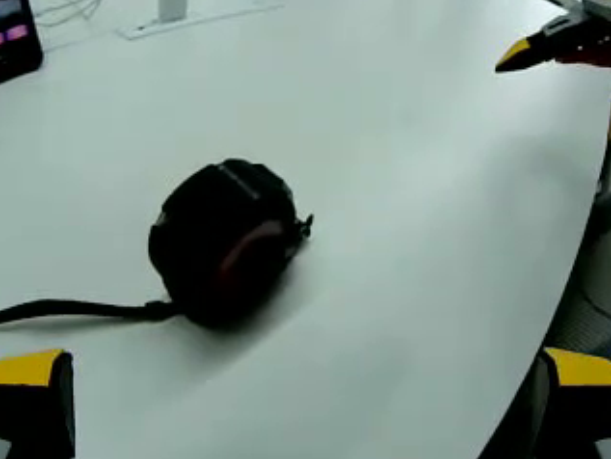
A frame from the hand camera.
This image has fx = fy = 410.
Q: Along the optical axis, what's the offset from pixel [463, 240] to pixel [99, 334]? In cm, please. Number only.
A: -10.1
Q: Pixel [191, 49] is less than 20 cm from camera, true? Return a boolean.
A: false
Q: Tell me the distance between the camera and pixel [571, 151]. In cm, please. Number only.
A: 45.6
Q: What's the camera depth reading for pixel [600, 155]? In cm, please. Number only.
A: 46.6
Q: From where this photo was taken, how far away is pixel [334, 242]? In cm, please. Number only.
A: 30.1
